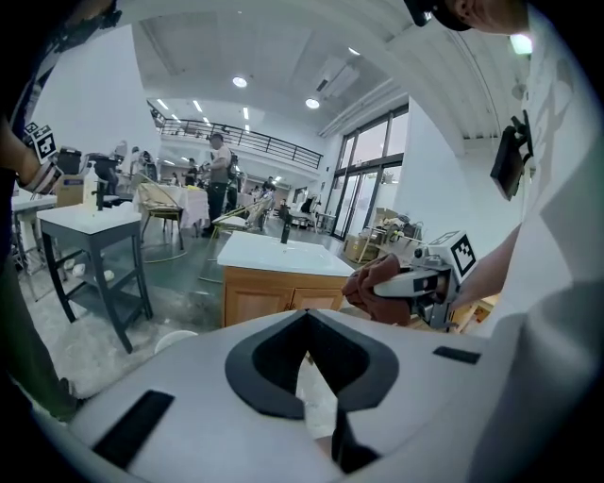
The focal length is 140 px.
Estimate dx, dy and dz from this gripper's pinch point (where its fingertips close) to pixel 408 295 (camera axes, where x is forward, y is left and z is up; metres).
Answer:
(0.063, -0.143, -0.027)

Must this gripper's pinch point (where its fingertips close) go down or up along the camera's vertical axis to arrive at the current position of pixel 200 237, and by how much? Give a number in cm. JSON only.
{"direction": "up", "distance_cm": 9.9}

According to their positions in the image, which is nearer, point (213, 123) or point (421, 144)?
point (421, 144)

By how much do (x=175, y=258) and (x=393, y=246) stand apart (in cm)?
309.7

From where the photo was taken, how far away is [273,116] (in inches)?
198.61

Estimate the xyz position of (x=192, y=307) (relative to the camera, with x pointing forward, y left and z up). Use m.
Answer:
(0.828, 0.808, -0.485)

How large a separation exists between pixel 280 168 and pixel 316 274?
628.6cm

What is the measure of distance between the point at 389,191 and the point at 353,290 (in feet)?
12.88

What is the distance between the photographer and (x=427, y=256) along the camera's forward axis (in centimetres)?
20.6

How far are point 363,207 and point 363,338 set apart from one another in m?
4.47

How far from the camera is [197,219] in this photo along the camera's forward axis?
1.49 m

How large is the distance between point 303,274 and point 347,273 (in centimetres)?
22.7

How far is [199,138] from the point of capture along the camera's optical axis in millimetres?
4193

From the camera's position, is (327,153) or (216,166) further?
(327,153)

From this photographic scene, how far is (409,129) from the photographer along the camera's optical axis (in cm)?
236.8

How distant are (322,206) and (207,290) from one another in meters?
5.50

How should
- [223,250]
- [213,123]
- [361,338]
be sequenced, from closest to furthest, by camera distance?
1. [361,338]
2. [223,250]
3. [213,123]

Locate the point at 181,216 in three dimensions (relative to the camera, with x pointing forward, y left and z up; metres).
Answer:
(1.198, 1.264, 0.247)

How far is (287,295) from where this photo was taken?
589mm

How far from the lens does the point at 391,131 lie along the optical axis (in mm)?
3174

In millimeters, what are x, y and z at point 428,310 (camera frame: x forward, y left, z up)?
(175, -203, -115)

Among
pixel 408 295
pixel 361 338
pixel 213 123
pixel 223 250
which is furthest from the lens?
pixel 213 123

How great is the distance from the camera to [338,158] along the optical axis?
5.55 meters

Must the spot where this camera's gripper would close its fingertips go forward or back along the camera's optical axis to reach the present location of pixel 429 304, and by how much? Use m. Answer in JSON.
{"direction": "forward", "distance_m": 0.065}

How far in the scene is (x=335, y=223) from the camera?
5115mm

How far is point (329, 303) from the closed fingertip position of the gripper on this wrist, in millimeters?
649

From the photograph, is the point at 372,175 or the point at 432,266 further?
the point at 372,175
